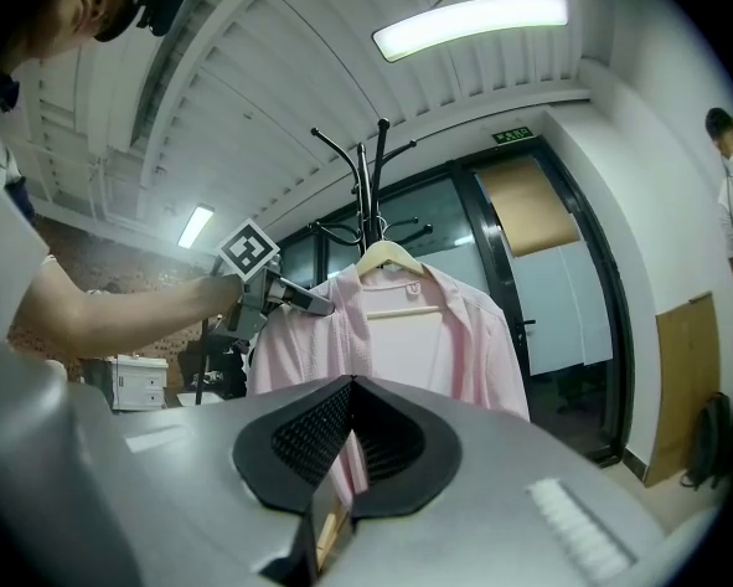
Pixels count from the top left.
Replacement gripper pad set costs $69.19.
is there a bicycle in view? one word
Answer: No
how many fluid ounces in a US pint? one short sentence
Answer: There are 16 US fluid ounces in a US pint.
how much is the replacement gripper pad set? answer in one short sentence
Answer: The replacement gripper pad set costs $69.19.
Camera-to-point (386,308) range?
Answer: Looks like 0.32 metres.
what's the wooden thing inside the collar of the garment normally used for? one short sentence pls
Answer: It's a hanger, used for hanging up clothes.
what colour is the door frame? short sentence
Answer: The door frame is black.
